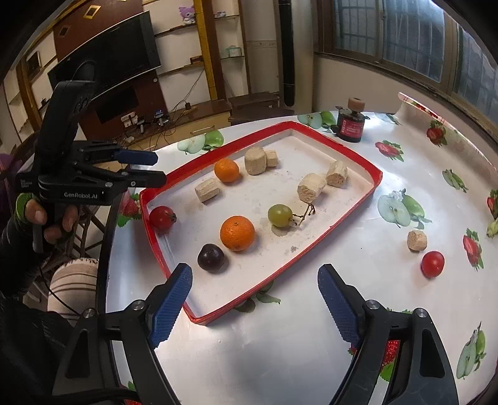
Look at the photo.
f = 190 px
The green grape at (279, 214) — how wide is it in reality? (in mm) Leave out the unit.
27
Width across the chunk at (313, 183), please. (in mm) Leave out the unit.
28
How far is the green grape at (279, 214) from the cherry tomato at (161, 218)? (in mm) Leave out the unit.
140
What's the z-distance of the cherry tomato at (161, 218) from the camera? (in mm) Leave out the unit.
215
